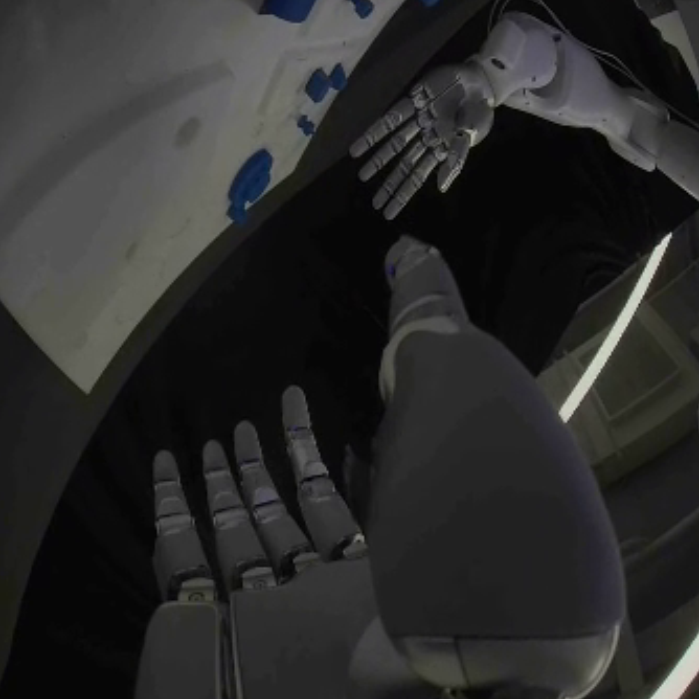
- depth from camera for point (235, 126)
a: 85 centimetres
b: 34 centimetres
c: 21 centimetres
d: 53 centimetres
- c
- Say how far point (143, 256) is from point (233, 189).
a: 44 centimetres
b: 19 centimetres
c: 29 centimetres
d: 12 centimetres
- d
- Is point (164, 247) less than 50 centimetres away from where the picture was taken?
a: Yes
b: No
- a
- Give me the depth of point (277, 101).
a: 24 centimetres
b: 42 centimetres
- a
